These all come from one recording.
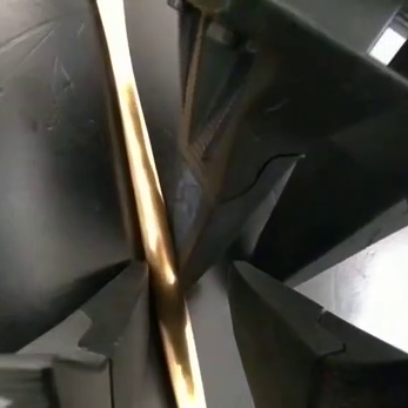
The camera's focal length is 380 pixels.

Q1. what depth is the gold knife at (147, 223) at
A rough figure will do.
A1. The camera is 4 inches from the gold knife at (147, 223).

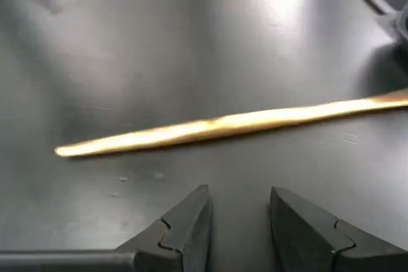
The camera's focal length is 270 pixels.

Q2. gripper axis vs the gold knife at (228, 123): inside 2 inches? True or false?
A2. True.

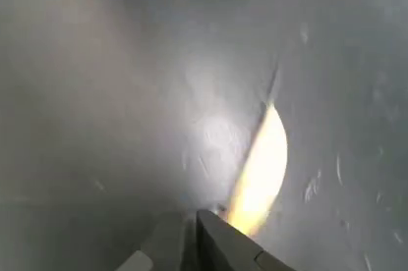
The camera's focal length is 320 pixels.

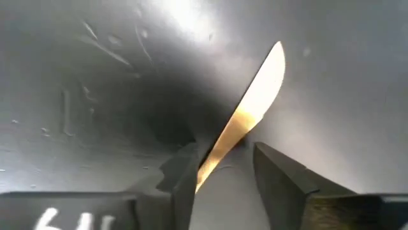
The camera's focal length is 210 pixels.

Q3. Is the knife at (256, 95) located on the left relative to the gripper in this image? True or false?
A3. False.

